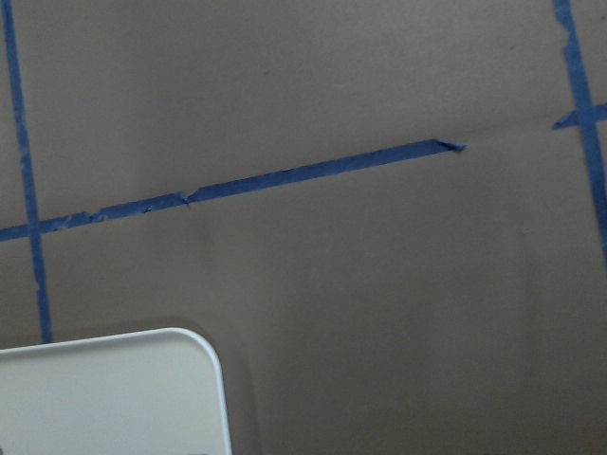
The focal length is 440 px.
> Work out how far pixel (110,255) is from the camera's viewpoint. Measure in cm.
33.0
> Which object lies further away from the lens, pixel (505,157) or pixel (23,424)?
pixel (23,424)
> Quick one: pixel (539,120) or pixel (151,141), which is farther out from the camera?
pixel (151,141)
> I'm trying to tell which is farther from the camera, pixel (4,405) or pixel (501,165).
pixel (4,405)
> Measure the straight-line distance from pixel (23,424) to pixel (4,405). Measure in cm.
2.2
